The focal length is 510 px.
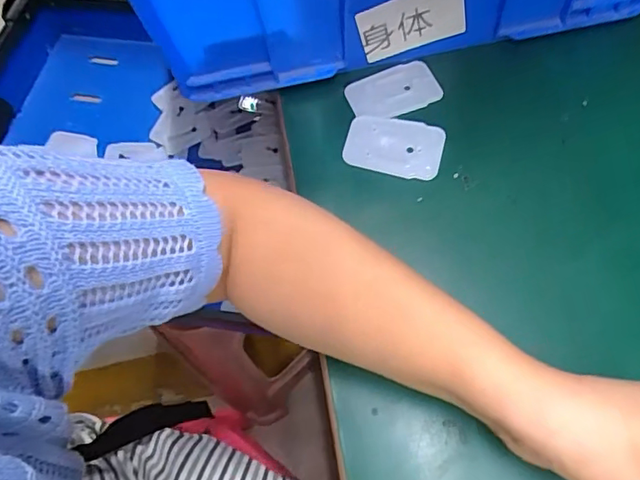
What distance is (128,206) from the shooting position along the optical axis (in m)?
0.24

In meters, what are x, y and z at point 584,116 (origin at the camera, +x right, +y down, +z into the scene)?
(0.198, -0.092, 0.364)

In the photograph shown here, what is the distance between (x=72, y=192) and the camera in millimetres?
221

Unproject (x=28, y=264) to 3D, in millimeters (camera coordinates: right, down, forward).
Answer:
(-104, 9, 200)

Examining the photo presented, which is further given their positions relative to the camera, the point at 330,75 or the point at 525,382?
the point at 330,75

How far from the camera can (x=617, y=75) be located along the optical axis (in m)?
0.37

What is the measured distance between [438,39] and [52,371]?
337 mm

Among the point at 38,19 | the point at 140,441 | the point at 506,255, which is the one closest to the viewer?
the point at 506,255

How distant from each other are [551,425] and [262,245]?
0.548ft

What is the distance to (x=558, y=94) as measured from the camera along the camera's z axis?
373 millimetres

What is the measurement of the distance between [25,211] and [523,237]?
27.3 cm

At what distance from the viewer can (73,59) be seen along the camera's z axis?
875 mm

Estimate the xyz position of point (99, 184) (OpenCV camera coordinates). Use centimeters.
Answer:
(-9.5, -2.5, 23.7)

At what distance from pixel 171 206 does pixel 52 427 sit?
0.11m

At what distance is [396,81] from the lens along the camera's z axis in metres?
0.39

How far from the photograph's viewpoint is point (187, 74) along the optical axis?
1.257ft

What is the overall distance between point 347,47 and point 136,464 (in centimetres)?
35.5

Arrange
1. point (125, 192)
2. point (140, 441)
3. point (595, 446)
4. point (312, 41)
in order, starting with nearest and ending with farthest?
point (595, 446), point (125, 192), point (312, 41), point (140, 441)

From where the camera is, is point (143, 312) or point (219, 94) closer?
point (143, 312)

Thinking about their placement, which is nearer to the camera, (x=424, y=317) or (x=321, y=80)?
(x=424, y=317)

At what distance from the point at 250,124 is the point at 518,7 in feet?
1.47

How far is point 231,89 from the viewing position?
0.40 m

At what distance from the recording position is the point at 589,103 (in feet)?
1.21
